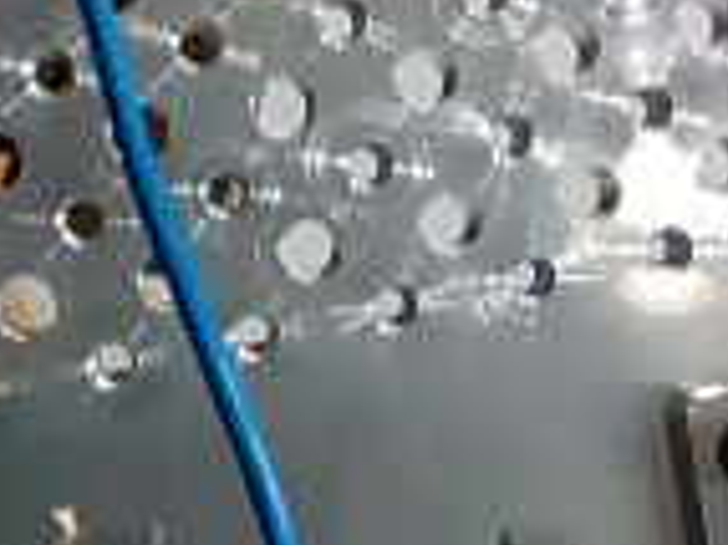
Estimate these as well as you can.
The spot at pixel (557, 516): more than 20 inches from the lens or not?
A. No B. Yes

A. No

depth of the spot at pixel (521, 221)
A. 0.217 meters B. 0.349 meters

A. 0.217 meters

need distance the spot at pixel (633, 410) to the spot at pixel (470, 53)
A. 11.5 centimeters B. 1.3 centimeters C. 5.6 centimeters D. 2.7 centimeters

C. 5.6 centimeters

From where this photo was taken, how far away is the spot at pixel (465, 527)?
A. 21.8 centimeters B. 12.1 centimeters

A. 21.8 centimeters

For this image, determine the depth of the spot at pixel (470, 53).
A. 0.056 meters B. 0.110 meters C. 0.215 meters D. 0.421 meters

C. 0.215 meters

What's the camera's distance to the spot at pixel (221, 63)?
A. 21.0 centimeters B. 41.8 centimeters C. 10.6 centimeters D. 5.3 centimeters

A. 21.0 centimeters

